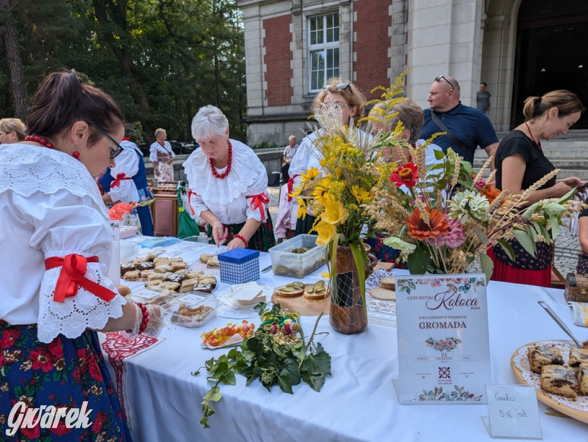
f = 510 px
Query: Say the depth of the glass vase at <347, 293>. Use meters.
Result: 1.46
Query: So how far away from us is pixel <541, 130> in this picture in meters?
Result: 2.37
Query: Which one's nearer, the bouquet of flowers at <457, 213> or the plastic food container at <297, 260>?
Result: bouquet of flowers
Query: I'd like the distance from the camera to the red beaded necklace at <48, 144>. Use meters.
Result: 1.27
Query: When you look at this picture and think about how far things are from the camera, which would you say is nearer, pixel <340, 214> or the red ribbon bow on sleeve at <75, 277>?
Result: red ribbon bow on sleeve at <75, 277>
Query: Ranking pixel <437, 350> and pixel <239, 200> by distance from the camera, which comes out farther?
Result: pixel <239, 200>
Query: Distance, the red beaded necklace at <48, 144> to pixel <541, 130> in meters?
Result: 2.08
